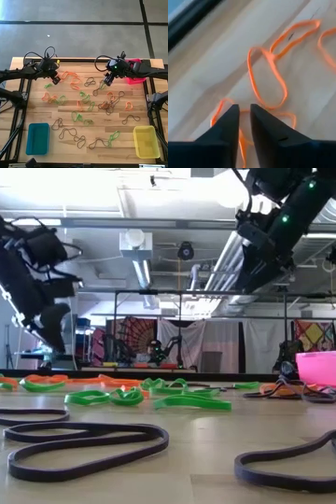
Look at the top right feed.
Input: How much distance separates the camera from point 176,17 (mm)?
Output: 182 millimeters.
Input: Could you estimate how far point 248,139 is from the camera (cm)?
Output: 15.5 centimeters.
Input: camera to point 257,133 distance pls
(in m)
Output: 0.086 meters.
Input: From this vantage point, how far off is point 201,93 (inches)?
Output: 6.7 inches.
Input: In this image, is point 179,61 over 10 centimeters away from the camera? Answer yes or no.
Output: Yes.
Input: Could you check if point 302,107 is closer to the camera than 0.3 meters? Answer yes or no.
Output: Yes.
